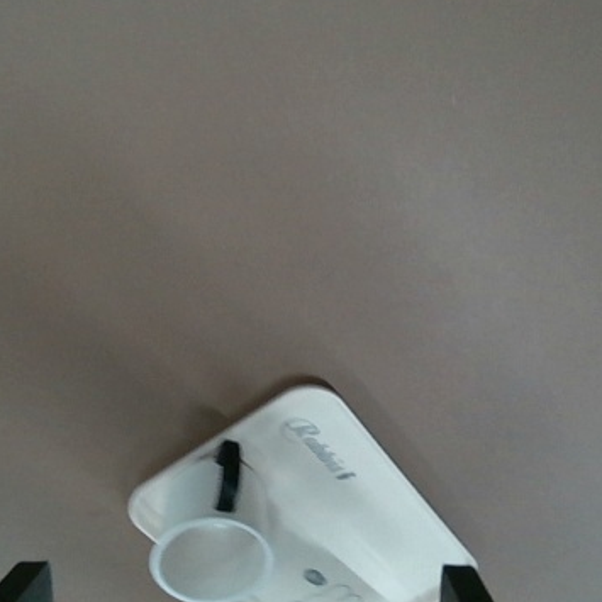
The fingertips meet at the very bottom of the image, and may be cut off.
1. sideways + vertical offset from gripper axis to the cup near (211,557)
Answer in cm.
left by 5.5 cm / down by 14.8 cm
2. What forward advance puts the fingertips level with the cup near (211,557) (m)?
0.386 m
